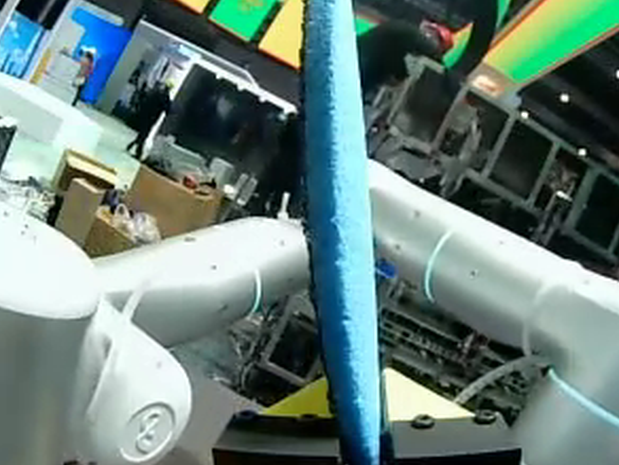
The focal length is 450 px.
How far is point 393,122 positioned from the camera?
2.215 metres

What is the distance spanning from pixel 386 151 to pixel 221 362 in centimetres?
167.2

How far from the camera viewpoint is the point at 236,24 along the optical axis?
6433mm

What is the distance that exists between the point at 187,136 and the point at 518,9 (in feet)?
16.291

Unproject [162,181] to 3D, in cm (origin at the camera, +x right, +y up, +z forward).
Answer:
(-104.6, 34.2, 303.8)

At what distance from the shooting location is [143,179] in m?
3.025

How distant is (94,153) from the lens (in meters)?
4.508

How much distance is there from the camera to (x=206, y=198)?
3223mm

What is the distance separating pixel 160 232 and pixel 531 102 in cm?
586.4

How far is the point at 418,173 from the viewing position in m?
2.319

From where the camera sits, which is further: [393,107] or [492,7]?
[492,7]

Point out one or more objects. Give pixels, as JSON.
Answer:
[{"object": "insole", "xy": [342, 230]}]

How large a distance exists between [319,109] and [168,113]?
692.5 cm

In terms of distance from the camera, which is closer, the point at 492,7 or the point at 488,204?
the point at 488,204

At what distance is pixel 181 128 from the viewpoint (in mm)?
6426

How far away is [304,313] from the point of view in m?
2.468

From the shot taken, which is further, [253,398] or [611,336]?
[253,398]

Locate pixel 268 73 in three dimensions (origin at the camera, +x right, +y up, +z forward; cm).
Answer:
(-69.2, 242.3, 662.1)
